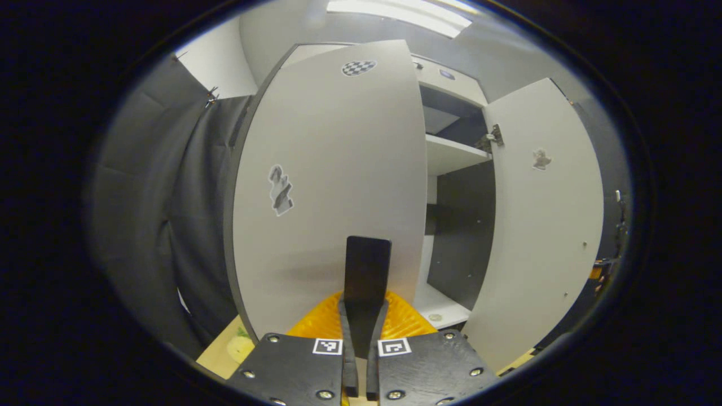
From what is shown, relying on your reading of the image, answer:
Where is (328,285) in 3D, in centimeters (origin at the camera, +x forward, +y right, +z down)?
(15.0, -3.0, 8.3)

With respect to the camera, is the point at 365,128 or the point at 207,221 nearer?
the point at 365,128

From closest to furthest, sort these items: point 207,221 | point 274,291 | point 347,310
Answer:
point 347,310 < point 274,291 < point 207,221

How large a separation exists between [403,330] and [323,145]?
0.171 metres

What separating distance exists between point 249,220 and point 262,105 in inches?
5.29

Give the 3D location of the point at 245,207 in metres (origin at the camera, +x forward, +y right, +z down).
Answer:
(0.140, -0.104, 0.001)

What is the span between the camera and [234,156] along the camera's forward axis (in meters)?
0.136

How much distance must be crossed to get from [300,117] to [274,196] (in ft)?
0.298

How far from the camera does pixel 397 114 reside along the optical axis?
0.165 m

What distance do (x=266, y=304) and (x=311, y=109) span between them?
0.229m

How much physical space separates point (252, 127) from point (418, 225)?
196 mm

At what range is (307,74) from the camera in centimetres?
15.0

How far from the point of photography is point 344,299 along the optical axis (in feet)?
0.366

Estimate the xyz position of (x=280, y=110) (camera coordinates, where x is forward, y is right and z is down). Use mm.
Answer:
(145, -81, -110)

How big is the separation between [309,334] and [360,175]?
14.3 centimetres

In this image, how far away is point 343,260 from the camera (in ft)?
0.501

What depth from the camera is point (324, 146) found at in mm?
154

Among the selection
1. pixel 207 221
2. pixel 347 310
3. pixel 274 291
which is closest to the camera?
pixel 347 310

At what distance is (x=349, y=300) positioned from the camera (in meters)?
0.110

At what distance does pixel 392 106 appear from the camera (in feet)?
0.542

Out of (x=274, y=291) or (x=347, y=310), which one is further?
(x=274, y=291)

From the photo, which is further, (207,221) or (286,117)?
(207,221)

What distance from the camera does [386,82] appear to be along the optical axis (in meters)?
0.166
